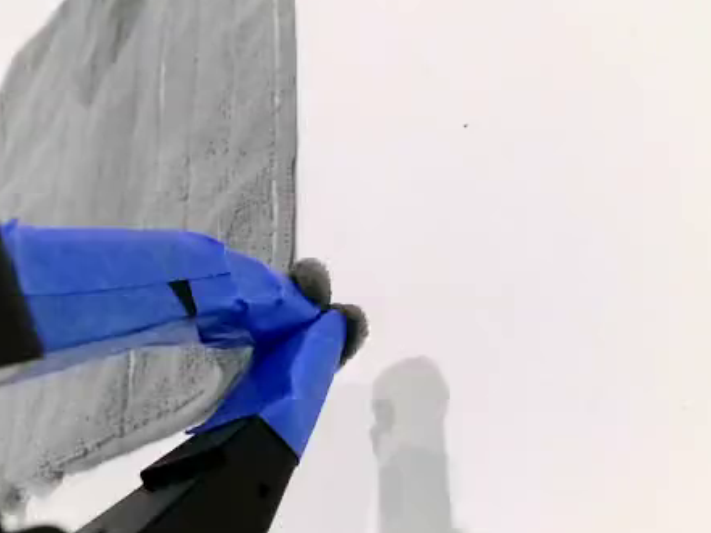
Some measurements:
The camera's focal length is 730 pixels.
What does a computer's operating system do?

It manages the computer's hardware and lets other programs run on it.

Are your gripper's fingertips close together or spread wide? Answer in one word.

Together

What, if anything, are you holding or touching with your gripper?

My fingertips are at the edge of the grey cloth, but I can't tell for sure whether they are gripping it.

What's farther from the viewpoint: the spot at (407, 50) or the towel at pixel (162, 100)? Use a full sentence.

Of the pair the spot at (407, 50) and the towel at pixel (162, 100), the one farther out is the towel at pixel (162, 100).

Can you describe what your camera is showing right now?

My gripper, with blue-covered fingers and grey tips, is over the edge of a grey cloth lying on a white surface.

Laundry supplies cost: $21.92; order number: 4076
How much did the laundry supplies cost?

$21.92

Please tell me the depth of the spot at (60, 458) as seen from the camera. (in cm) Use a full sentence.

In this image, the depth of the spot at (60, 458) is roughly 27.8 centimetres.

